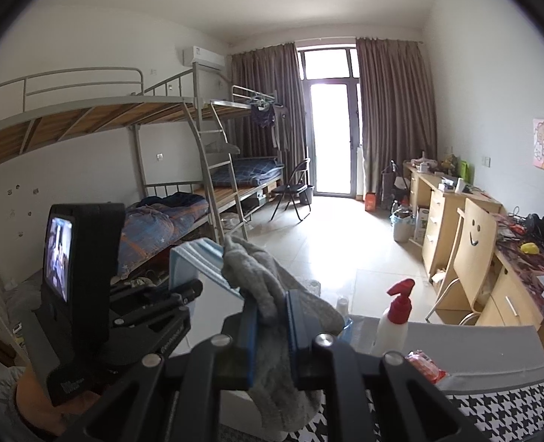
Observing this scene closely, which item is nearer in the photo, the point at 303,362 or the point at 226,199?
the point at 303,362

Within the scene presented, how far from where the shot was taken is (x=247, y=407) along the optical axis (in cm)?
15.3

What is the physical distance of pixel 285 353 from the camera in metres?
0.100

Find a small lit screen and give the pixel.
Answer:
[58, 258]

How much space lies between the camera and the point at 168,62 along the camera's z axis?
2.306m

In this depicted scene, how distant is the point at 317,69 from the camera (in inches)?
123.18

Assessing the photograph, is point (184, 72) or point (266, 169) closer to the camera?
point (184, 72)

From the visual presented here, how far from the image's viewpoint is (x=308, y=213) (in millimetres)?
3103

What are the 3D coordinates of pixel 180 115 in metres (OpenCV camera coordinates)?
(-1.047, -1.238, 2.317)

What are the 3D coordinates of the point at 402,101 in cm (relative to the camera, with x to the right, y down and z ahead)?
(193.3, -182.2, 267.8)

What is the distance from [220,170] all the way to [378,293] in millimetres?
2763

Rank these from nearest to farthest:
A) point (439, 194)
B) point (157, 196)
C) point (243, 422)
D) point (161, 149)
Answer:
point (243, 422), point (439, 194), point (157, 196), point (161, 149)

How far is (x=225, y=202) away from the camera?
7.233 ft

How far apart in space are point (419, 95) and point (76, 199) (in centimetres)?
445.0

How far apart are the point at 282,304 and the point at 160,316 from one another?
9.3cm

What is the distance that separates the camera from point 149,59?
6.659 feet

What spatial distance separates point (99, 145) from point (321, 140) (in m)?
3.144

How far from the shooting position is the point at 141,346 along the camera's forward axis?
0.316 ft

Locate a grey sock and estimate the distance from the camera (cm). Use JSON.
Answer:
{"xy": [266, 282], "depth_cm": 11.0}
